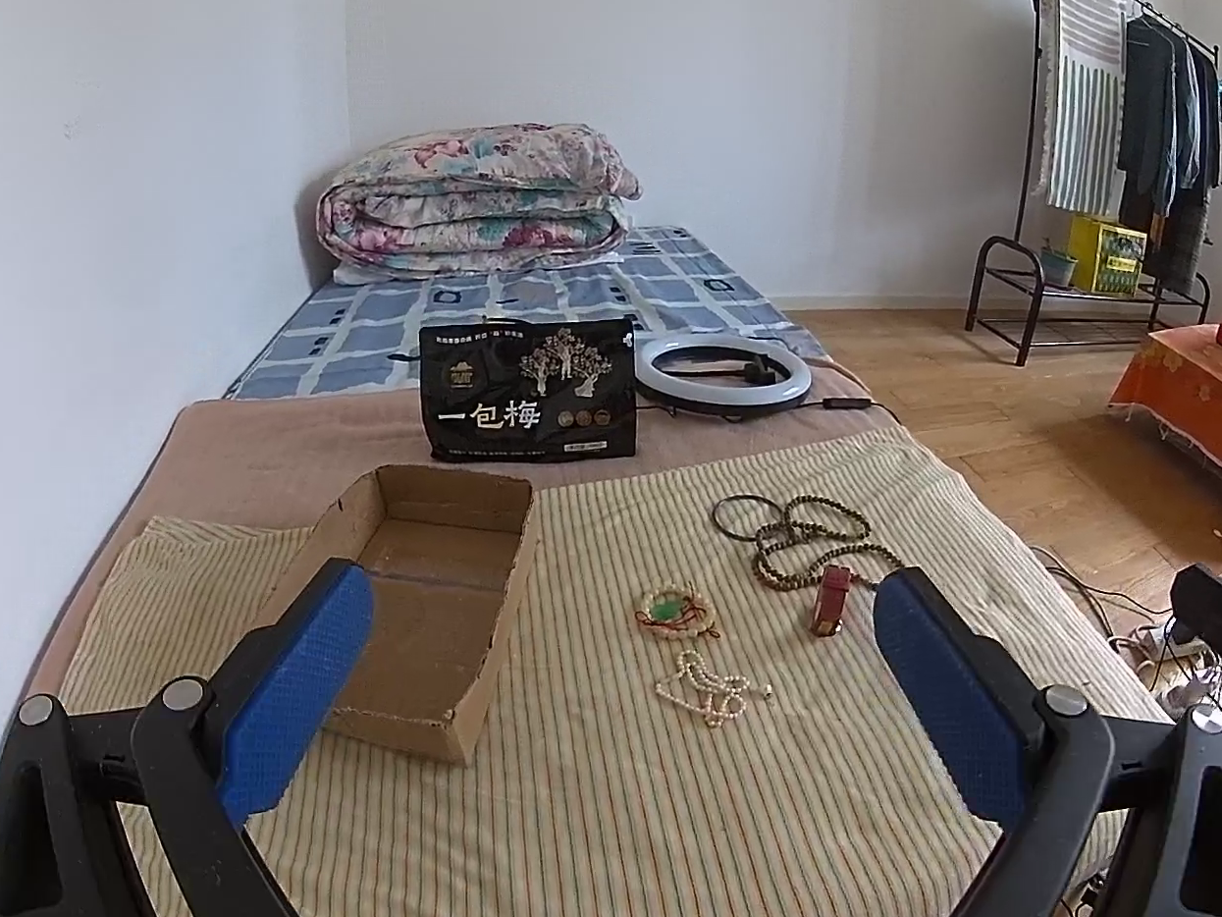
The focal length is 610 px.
Input: Give the true size of the black snack bag at column 504, row 390 along its longest axis. (Unit: cm) No need to be exact.
Output: around 23 centimetres
Input: Looking at the black snack bag at column 504, row 390, how wide is it, in cm? No need to be exact.
Output: around 15 centimetres
Input: Given the box at column 444, row 545 and the black snack bag at column 504, row 390, return the one closer to the camera.
Output: the box
